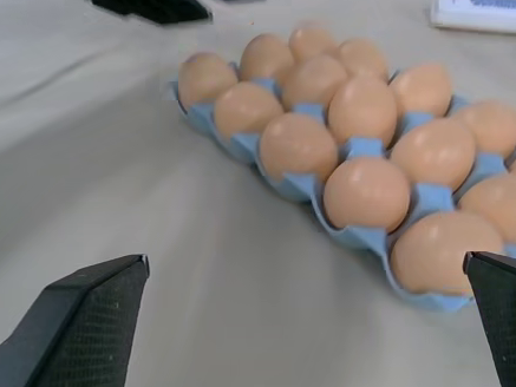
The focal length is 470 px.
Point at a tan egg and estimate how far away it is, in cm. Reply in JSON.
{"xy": [429, 253], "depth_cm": 21.3}
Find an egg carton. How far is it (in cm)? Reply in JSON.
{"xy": [300, 188], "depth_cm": 24.0}
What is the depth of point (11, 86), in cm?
37.2
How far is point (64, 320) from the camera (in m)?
0.068
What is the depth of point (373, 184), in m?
0.227
